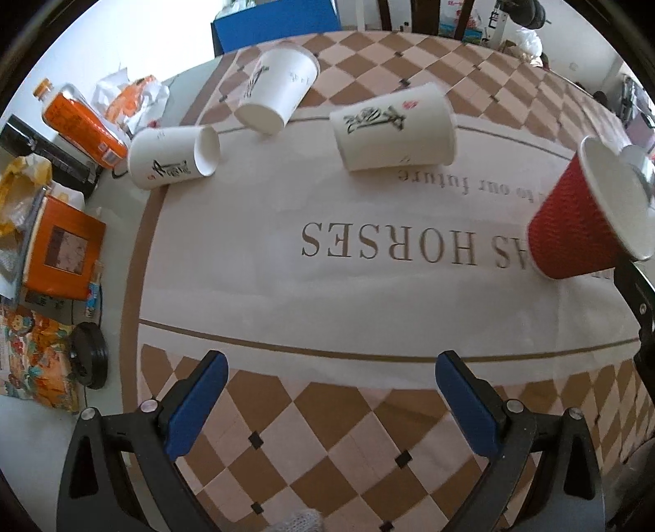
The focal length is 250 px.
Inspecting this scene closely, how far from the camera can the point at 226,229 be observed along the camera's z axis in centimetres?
22.0

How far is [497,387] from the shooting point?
15.1 centimetres

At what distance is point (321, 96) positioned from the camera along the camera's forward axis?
249mm

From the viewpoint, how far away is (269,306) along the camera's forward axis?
0.641ft

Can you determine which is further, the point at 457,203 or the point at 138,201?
the point at 138,201

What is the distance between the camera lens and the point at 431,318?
175 millimetres

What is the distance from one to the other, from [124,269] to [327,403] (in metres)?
0.27

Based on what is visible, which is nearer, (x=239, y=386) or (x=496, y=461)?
(x=496, y=461)

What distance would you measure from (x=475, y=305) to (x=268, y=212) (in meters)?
0.19

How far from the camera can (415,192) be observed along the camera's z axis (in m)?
0.20

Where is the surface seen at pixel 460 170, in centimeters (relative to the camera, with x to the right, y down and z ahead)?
(12.4, -9.1, 20.2)

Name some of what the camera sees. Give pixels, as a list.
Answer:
- red cup (576, 229)

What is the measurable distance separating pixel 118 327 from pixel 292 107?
31.3cm

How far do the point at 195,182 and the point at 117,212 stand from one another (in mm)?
154

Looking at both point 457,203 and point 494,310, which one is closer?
point 494,310

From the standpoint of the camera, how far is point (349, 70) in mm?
258

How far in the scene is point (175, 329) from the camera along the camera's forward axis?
20.3cm

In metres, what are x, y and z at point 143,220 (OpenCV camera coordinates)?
(-0.223, -0.058, 0.245)
